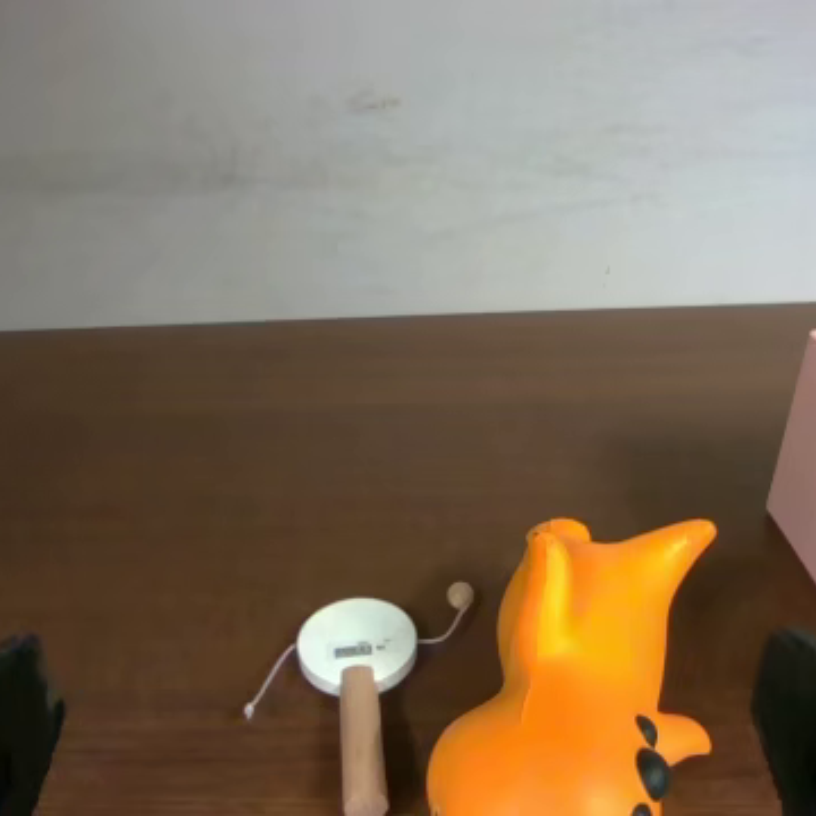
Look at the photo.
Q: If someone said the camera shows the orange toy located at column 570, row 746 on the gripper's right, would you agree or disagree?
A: Agree.
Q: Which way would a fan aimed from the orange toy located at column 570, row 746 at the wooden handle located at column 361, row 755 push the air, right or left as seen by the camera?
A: Left.
